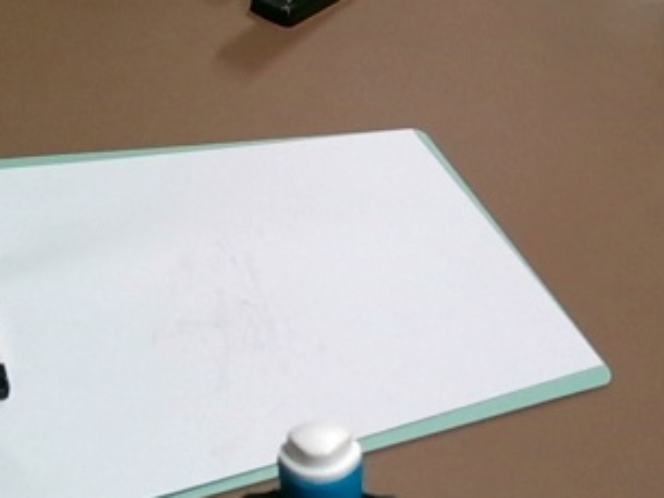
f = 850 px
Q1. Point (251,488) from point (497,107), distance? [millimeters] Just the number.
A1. 370

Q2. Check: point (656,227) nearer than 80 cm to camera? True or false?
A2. True

